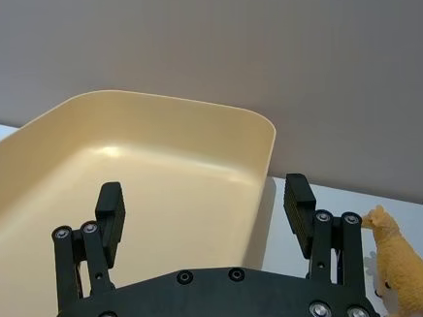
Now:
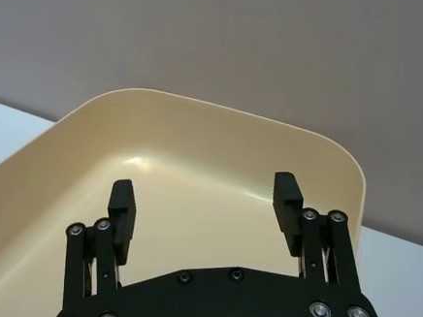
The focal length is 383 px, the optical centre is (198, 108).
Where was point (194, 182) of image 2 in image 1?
[155, 161]
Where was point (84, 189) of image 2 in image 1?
[66, 171]
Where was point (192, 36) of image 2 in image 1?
[149, 45]
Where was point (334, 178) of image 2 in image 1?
[258, 139]
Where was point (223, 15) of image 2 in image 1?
[172, 27]
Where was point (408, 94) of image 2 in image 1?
[298, 72]
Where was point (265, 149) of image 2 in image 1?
[208, 126]
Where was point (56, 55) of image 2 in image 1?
[37, 71]
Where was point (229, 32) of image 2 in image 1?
[176, 39]
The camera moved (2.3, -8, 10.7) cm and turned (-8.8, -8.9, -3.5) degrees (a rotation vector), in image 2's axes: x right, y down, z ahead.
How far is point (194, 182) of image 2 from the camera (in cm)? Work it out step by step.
In image 1: (155, 161)
Lens distortion: small
Without the rotation = (155, 161) rotated by (8.8, 8.9, 3.5) degrees = (214, 101)
Shift in y = 101 - 182 = -81 px
Pixels from centre = 101 - 108 = -7 px
Depth = (focal length · move down - pixels from centre · move ahead) / shift = (383 · (-8) - (-7) · 10.7) / (-81) = (-3064 - (-74.9)) / (-81) = -2989.1 / (-81) = 36.9 cm
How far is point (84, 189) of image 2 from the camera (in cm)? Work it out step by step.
In image 1: (66, 171)
Lens distortion: small
Without the rotation = (66, 171) rotated by (8.8, 8.9, 3.5) degrees = (129, 104)
Shift in y = 104 - 189 = -85 px
Pixels from centre = 104 - 108 = -4 px
Depth = (focal length · move down - pixels from centre · move ahead) / shift = (383 · (-8) - (-4) · 10.7) / (-85) = (-3064 - (-42.8)) / (-85) = -3021.2 / (-85) = 35.5 cm
